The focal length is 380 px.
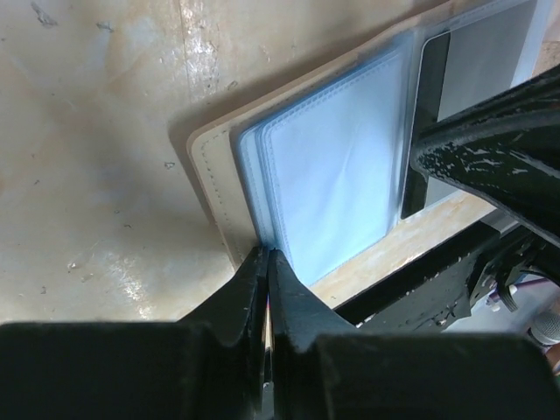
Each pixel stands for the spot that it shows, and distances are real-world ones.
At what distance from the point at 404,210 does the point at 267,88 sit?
10.5cm

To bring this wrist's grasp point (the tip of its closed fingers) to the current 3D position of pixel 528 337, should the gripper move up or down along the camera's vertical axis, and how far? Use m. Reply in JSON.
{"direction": "down", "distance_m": 0.214}

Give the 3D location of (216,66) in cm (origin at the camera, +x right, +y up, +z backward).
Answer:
(-1.7, 3.8, -9.9)

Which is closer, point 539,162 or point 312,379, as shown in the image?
point 312,379

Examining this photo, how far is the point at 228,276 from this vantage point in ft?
0.502

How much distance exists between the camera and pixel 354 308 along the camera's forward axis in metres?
0.257

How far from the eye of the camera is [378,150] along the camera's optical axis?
14.8 centimetres

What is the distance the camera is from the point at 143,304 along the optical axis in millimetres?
135

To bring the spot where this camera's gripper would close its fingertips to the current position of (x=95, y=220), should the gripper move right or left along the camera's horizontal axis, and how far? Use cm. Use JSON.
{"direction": "left", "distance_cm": 4.6}

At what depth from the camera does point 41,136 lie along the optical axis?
0.085 metres

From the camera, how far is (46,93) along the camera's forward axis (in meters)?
0.080

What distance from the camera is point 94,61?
0.270 feet

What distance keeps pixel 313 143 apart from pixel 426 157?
0.155ft

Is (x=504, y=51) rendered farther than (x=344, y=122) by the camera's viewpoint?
Yes

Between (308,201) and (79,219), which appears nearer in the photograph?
(79,219)

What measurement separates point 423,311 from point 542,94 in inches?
9.59

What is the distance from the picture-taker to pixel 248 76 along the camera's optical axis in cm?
10.6

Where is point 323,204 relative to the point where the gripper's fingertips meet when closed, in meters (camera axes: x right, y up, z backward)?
(0.022, 0.022, 0.003)

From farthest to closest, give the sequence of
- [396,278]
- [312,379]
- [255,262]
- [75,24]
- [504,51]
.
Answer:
[396,278], [504,51], [255,262], [75,24], [312,379]

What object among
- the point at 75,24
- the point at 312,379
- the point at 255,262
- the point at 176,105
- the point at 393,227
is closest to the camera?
the point at 312,379

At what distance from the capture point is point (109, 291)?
0.123 m

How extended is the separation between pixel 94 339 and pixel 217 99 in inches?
3.31

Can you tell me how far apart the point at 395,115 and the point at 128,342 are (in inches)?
5.19

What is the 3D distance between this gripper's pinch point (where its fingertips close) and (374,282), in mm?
111

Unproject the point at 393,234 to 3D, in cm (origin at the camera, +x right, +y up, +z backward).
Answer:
(6.2, -1.3, -21.0)

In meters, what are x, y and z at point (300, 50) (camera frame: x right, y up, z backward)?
(0.006, 0.047, -0.110)
